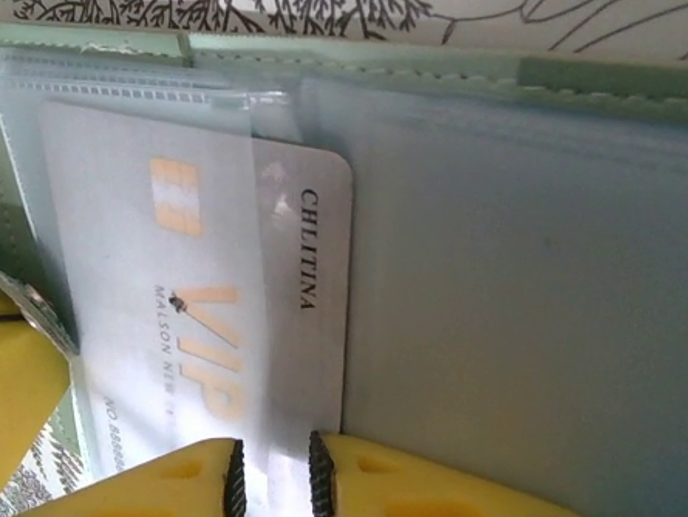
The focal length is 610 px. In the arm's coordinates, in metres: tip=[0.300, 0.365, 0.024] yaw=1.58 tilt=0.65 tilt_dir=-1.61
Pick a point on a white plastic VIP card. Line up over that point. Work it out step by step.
White plastic VIP card: pixel (192, 280)
Going straight down, the gripper lands at: (295, 449)
Offset right in the image ≈ -0.018 m
Offset up in the image ≈ 0.025 m
Image right, in the arm's axes = (cos(yaw), sin(yaw)) = (cos(1.58), sin(1.58)) = (-0.009, 1.000)
Image up, in the arm's axes = (-sin(yaw), cos(yaw)) = (-1.000, -0.009)
Move = offset right × image right + offset up × image up = -0.018 × (-0.009, 1.000) + 0.025 × (-1.000, -0.009) = (-0.025, -0.018) m
Goal = tip + move = (0.300, 0.365) + (-0.025, -0.018) = (0.275, 0.347) m
Length of the move = √((-0.025)² + (-0.018)²) = 0.031 m
Lined up already (within 0.02 m)? 0.031 ≥ 0.02, so no
